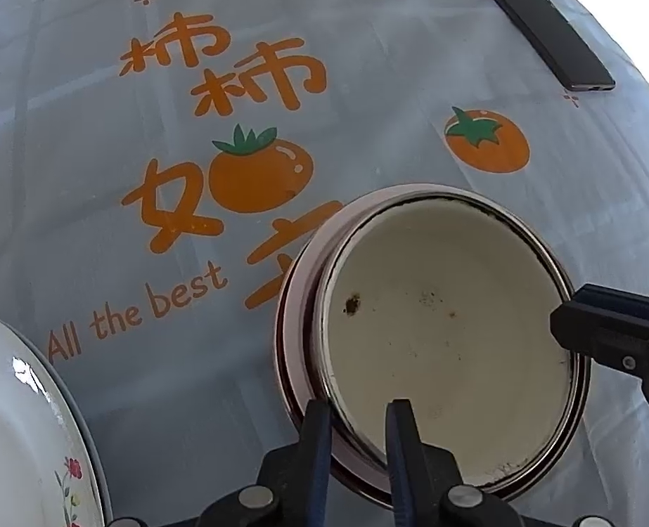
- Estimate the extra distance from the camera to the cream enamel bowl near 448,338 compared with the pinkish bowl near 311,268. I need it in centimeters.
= 3.8
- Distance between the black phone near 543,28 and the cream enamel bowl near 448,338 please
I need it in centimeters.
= 32.3
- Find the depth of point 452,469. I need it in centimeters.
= 8.6
